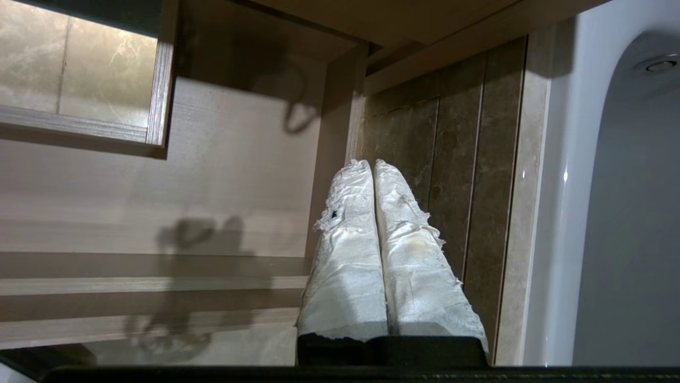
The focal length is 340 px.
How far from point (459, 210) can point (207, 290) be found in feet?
1.118

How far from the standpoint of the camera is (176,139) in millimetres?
515

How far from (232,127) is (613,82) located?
53.9cm

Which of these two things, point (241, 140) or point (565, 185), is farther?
point (241, 140)

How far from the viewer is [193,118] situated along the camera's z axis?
20.66 inches

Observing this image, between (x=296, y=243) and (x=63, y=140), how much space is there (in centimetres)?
36.5

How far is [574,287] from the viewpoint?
410 millimetres

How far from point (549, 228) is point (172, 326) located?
17.08 inches

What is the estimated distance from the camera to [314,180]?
0.616 meters

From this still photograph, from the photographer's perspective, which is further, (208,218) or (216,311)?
(208,218)

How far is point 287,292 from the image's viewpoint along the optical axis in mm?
474

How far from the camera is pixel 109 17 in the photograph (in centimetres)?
49.7

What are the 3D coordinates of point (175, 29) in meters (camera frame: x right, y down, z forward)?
(-0.194, -0.192, 0.408)

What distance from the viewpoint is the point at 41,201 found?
17.69 inches

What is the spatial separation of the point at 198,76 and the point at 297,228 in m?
0.291

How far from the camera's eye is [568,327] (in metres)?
0.408

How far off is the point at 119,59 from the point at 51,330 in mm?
574

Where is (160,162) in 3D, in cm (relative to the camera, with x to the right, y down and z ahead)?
(-26.3, -4.3, 50.8)

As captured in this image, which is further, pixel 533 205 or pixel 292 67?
pixel 292 67

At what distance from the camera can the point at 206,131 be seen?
0.534m

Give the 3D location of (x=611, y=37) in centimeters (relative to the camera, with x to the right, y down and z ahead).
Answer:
(33.3, -18.8, 41.7)
